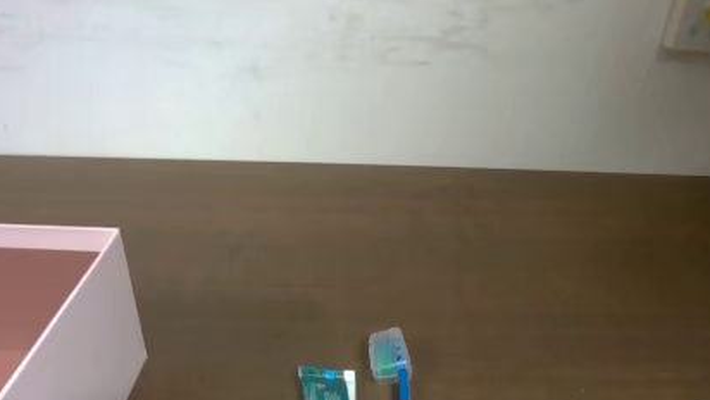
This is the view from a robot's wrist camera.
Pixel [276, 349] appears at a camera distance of 356 mm.
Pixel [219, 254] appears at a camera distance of 454 mm.
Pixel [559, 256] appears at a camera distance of 468 mm.
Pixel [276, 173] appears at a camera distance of 601 mm.
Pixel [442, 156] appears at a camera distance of 629 mm.
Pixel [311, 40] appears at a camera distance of 572 mm.
